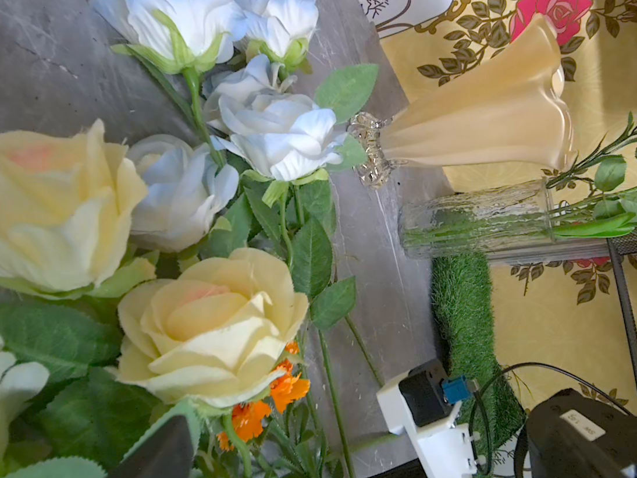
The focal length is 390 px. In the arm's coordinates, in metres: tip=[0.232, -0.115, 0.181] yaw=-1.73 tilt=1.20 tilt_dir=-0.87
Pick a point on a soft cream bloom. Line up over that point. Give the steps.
Soft cream bloom: pixel (213, 324)
Spot straight below the gripper: (92, 404)
Offset right in the picture ≈ 0.017 m
Offset up in the picture ≈ 0.029 m
Picture right, in the arm's axes = (cos(yaw), sin(yaw)) = (cos(-1.73), sin(-1.73)) = (-0.159, -0.987)
Picture up, in the arm's axes = (-sin(yaw), cos(yaw)) = (0.987, -0.159)
Move = offset right * picture right + offset up * picture up = 0.017 * (-0.159, -0.987) + 0.029 * (0.987, -0.159) = (0.026, -0.021) m
Goal = tip + move = (0.232, -0.115) + (0.026, -0.021) = (0.258, -0.136) m
Distance to move = sqrt(0.026^2 + (-0.021)^2) = 0.033 m
Lined up already (within 0.02 m)? 0.033 >= 0.02, so no
